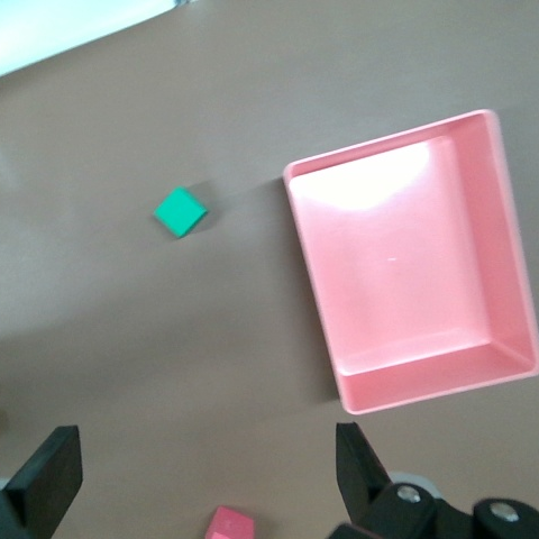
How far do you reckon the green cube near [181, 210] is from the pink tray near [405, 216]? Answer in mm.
about 308 mm
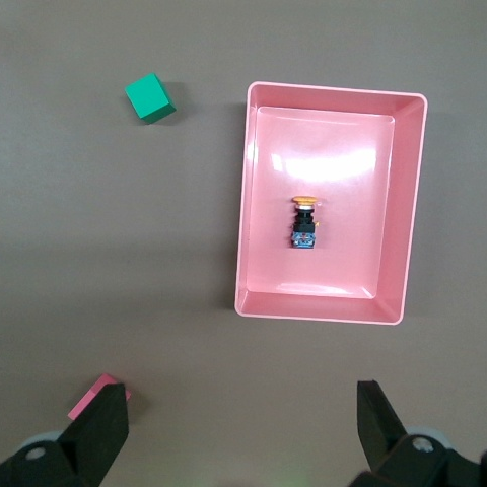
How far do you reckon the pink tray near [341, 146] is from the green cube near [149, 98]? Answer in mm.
about 298 mm
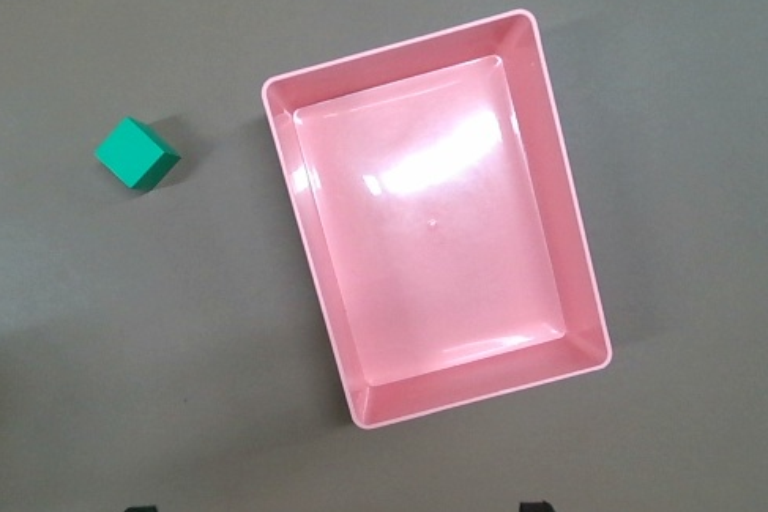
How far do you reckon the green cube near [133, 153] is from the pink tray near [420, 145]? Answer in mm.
about 278 mm
